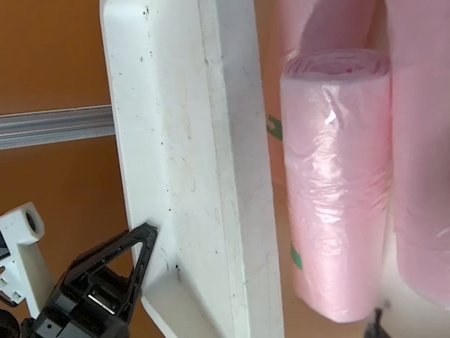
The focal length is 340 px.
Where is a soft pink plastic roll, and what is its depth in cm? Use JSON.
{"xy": [335, 85], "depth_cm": 13.1}
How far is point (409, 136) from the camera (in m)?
0.12
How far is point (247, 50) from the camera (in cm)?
15.5
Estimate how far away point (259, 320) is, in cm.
16.8
